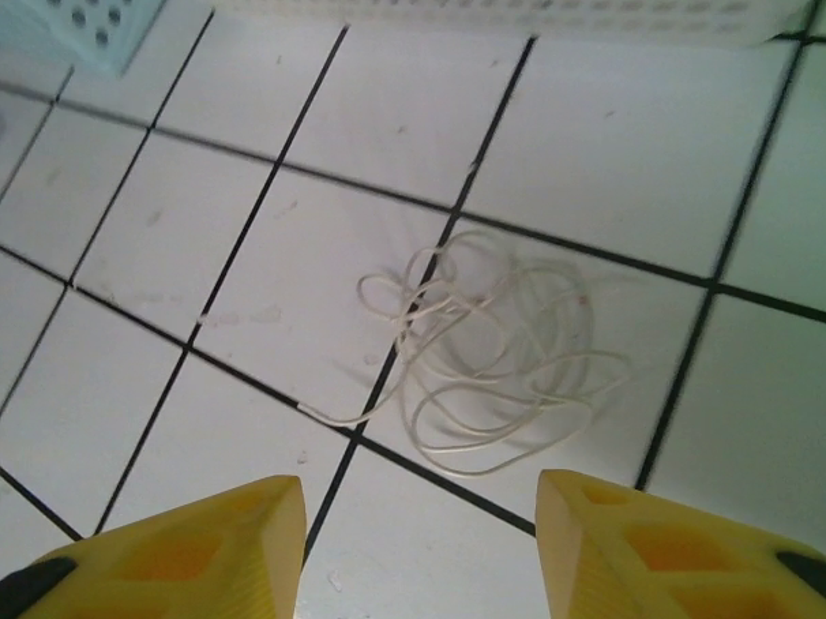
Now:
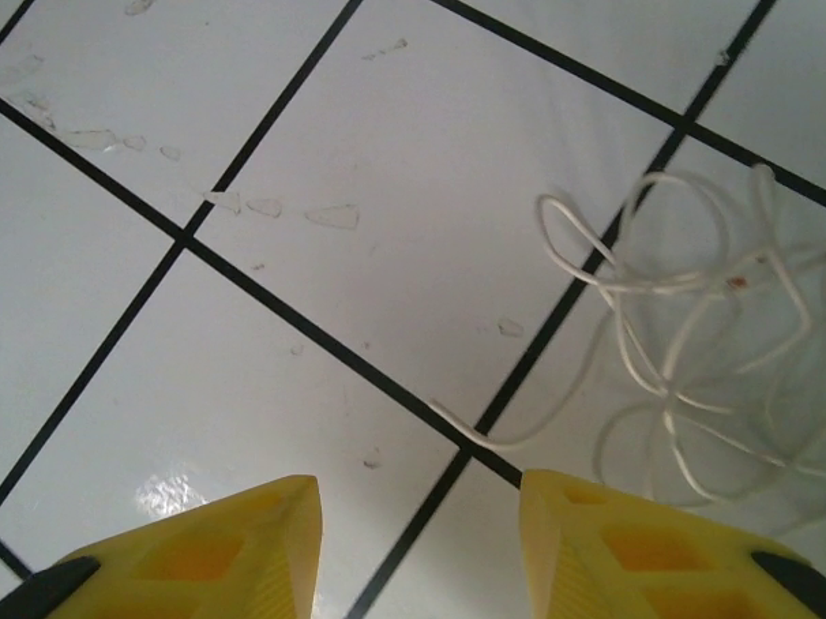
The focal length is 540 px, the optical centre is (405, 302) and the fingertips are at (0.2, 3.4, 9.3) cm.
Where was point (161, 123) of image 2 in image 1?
[170, 283]
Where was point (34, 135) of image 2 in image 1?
[105, 305]
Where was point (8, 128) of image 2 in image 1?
[91, 305]
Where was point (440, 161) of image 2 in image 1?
[321, 268]
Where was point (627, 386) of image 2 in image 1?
[432, 378]
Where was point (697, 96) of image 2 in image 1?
[460, 194]
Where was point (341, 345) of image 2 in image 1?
[278, 392]
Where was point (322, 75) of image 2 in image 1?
[253, 233]
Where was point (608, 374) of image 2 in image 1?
[419, 372]
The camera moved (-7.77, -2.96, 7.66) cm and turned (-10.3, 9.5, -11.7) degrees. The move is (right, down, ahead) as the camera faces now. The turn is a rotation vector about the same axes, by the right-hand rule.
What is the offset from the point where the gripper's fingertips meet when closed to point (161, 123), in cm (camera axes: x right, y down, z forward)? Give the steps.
Same point in image 1: (170, 283)
Lens distortion: small
With the camera's turn undone = (170, 283) rotated by (10.3, -9.5, 11.7) degrees = (65, 114)
Disparity in x = 65 - 161 = -96 px
Pixels from centre = 65 - 405 = -340 px
Depth = (focal length × move right - pixels from centre × move ahead) / disparity = (540 × (-7.77) - (-340) × 7.66) / (-96) = (-4195.8 - (-2604.4)) / (-96) = -1591.4 / (-96) = 16.6 cm
Right of the camera = (x - centre x) × depth / focal length = (161 - 405) × 16.6 / 540 = -7.5 cm
Down from the camera = (y - centre y) × depth / focal length = (123 - 302) × 16.6 / 540 = -5.5 cm
Offset = (right, down, depth) - fingertips = (-7.5, -5.5, 16.6) - (0.2, 3.4, 9.3) = (-7.7, -8.9, 7.3) cm
Would the fingertips close on that exact spot? no
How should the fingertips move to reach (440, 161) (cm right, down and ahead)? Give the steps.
Same point in image 1: (321, 268)
Lens distortion: small
With the camera's turn undone = (321, 268) rotated by (10.3, -9.5, 11.7) degrees = (242, 138)
Disparity in x = 242 - 440 = -198 px
Pixels from centre = 242 - 405 = -163 px
Depth = (focal length × move right - pixels from centre × move ahead) / disparity = (540 × (-7.77) - (-163) × 7.66) / (-198) = (-4195.8 - (-1248.58)) / (-198) = -2947.22 / (-198) = 14.9 cm
Right of the camera = (x - centre x) × depth / focal length = (440 - 405) × 14.9 / 540 = 1.0 cm
Down from the camera = (y - centre y) × depth / focal length = (161 - 302) × 14.9 / 540 = -3.9 cm
Offset = (right, down, depth) - fingertips = (1.0, -3.9, 14.9) - (0.2, 3.4, 9.3) = (0.8, -7.3, 5.6) cm
Would the fingertips close on that exact spot? no
